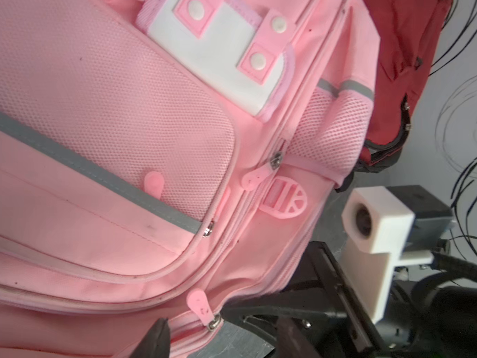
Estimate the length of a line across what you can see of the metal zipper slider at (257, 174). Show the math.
Actual size ~ 3.9 cm
Edges: (242, 186), (282, 158)
Apparent size = sqrt((282 - 242)**2 + (186 - 158)**2) = 49 px
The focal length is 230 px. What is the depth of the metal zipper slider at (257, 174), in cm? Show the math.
Depth = focal length * actual size / apparent size = 230 * 3.9 / 49 = 18.3 cm
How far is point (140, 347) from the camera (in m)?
0.076
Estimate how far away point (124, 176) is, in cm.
14.5
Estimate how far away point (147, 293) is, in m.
0.165
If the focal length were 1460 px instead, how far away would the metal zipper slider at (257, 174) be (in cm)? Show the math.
Depth = focal length * actual size / apparent size = 1460 * 3.9 / 49 = 116.2 cm
